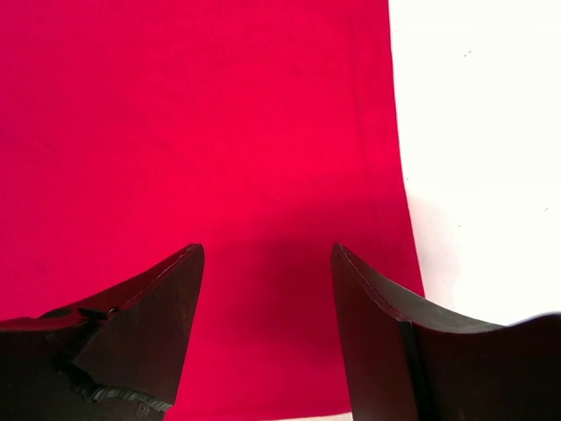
Query: Please tell me the depth of pixel (105, 157) as seen from the camera.
[A] 0.117 m
[B] 0.060 m
[C] 0.226 m
Result: C
Query: What depth does the camera see pixel (414, 157) at?
[A] 0.219 m
[B] 0.060 m
[C] 0.142 m
[D] 0.093 m
Result: A
Query: Which of these two is further from the camera: pixel (418, 394), pixel (402, 95)?
[A] pixel (418, 394)
[B] pixel (402, 95)
Result: B
Query: What's the camera's distance to pixel (299, 228)?
[A] 0.228 m
[B] 0.105 m
[C] 0.498 m
[D] 1.086 m
Result: A
Query: If you stretched a string from pixel (414, 157) straight to pixel (299, 228), how long would it be?
[A] 0.056 m
[B] 0.087 m
Result: B
Query: How far would I have to move to get from pixel (265, 120) to pixel (418, 394) in a straight line?
[A] 0.376 m
[B] 0.186 m
Result: B
Query: Depth of pixel (451, 249) from the viewer?
[A] 0.027 m
[B] 0.111 m
[C] 0.226 m
[D] 0.055 m
Result: C
